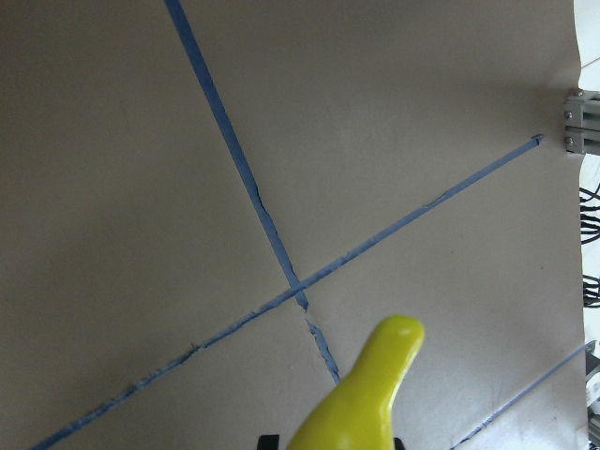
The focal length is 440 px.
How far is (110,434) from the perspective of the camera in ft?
1.283

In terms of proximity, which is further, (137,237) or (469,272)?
(469,272)

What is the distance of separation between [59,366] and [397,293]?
1.101 feet

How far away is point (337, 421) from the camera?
0.173 m

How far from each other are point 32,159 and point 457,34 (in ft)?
1.244

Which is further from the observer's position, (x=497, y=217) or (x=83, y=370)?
(x=497, y=217)

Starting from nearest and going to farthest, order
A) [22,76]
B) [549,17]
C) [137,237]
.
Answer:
1. [22,76]
2. [137,237]
3. [549,17]

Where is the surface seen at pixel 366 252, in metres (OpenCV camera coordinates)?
(0.068, 0.026, 0.453)

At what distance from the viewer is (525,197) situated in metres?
0.531

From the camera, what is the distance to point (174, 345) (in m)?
0.391

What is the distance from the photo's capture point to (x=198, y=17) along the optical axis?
31.5cm

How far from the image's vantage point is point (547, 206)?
55.6 cm

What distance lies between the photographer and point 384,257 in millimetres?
465

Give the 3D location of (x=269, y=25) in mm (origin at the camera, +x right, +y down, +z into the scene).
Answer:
(-24, -157, 338)

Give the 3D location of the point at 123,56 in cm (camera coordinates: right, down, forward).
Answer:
(-12.3, -11.9, 30.2)

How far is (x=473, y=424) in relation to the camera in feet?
2.117

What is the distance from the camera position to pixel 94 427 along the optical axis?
38.2 centimetres

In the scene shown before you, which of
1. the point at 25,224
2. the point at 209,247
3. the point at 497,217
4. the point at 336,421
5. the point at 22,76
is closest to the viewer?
the point at 336,421

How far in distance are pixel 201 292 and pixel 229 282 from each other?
0.026 meters

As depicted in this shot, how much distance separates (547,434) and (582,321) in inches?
8.96

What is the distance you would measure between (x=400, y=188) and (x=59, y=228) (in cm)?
30.9

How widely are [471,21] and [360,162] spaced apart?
6.78 inches

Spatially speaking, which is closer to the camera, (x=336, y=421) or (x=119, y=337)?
(x=336, y=421)
